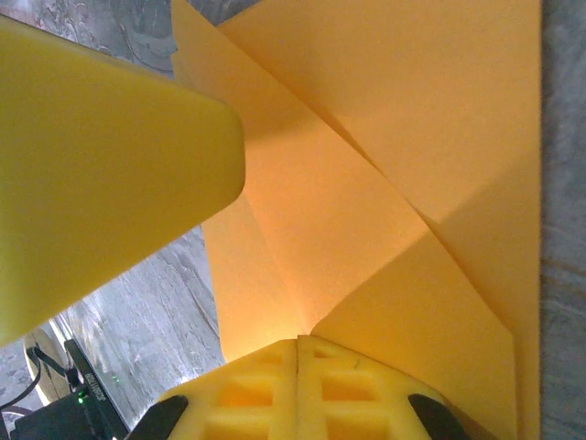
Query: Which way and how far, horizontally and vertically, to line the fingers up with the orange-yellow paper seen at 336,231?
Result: Right by 8 mm / up by 38 mm.
